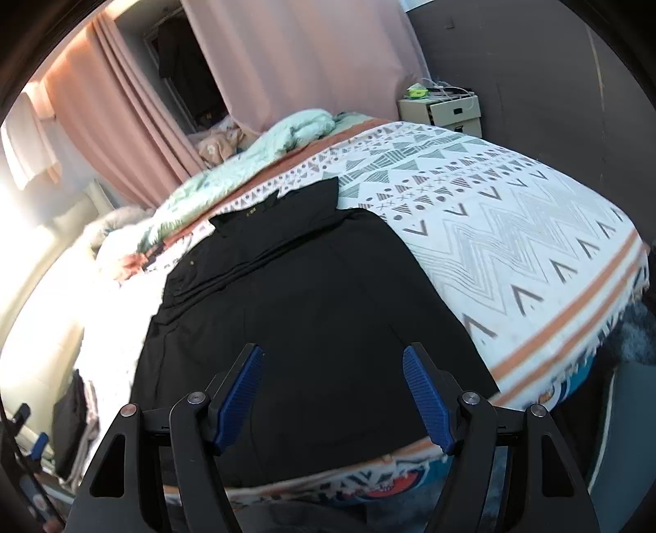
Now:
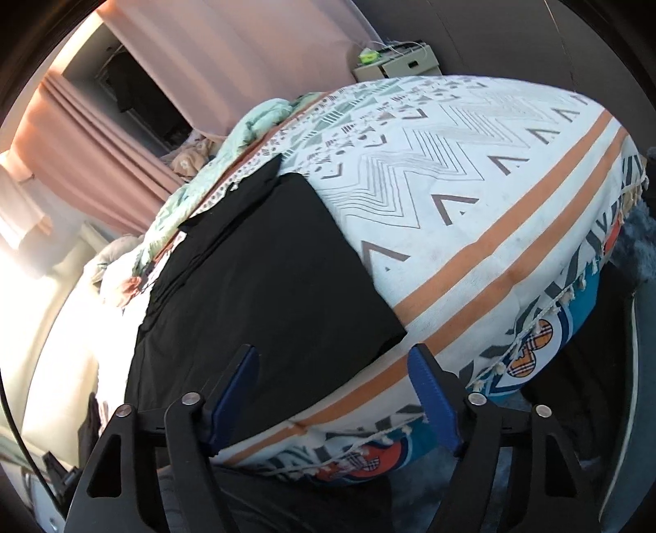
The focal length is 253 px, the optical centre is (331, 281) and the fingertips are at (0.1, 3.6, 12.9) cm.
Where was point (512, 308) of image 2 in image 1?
[547, 379]
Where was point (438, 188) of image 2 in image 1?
[516, 280]
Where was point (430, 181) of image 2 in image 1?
[510, 271]
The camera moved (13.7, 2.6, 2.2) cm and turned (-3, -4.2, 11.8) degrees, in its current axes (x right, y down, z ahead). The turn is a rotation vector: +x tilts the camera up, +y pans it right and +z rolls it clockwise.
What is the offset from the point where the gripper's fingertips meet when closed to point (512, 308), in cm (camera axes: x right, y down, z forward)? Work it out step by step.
Same point in image 1: (547, 379)
Lens distortion: too large to triangulate
Depth by eye ~ 14.4 cm
Right of the camera ~ 12.7 cm
Down from the camera ~ 1.9 cm
From the fingertips = (right, down, depth) - fingertips = (12.7, 1.9, 14.4) - (0.1, 3.6, 12.9) = (12.6, -1.7, 1.5) cm
Would closing now pinch that exact spot? no
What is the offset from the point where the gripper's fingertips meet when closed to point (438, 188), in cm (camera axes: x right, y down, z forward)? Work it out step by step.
Same point in image 1: (516, 280)
Lens distortion: too large to triangulate
Depth by eye ~ 20.7 cm
Right of the camera ~ 9.9 cm
Down from the camera ~ -8.6 cm
From the fingertips = (right, down, depth) - fingertips = (9.9, -8.6, 20.7) - (0.1, 3.6, 12.9) = (9.8, -12.2, 7.8) cm
Would closing now pinch that exact spot? no
